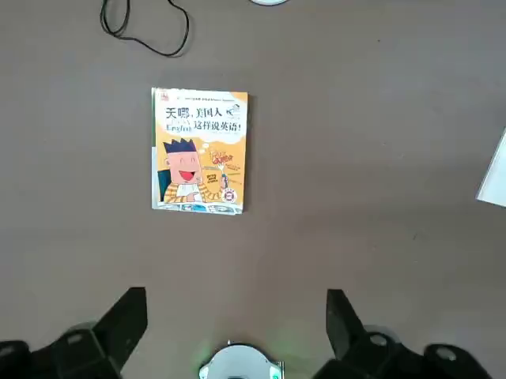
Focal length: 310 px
Not the length, the width: how wide is the orange book? Round it. Tell me briefly.
=> Looks like 7 inches.
please estimate depth for the orange book
Round it. Tell me briefly.
=> Maybe 24 inches.
